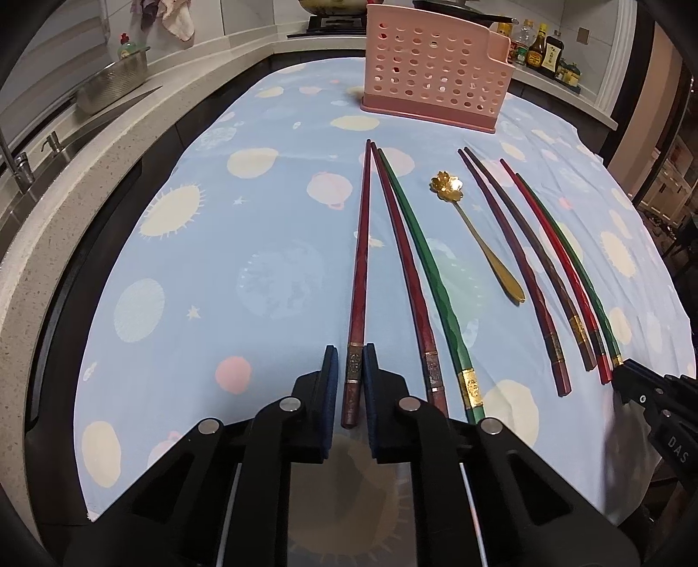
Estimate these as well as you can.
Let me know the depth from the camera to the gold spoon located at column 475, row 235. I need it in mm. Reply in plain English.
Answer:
The depth is 174 mm.
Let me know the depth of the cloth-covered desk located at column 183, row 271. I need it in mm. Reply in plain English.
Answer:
The depth is 154 mm.
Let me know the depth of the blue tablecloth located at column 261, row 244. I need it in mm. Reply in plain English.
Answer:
The depth is 165 mm.
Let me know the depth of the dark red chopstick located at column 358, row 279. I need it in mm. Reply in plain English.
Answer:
The depth is 152 mm.
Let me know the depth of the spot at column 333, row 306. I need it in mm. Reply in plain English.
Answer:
The depth is 142 mm.
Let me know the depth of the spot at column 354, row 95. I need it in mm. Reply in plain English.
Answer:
The depth is 317 mm.
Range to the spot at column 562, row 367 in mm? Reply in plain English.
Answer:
Depth: 118 mm.
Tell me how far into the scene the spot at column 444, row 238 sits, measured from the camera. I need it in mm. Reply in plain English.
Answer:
Estimated at 171 mm.
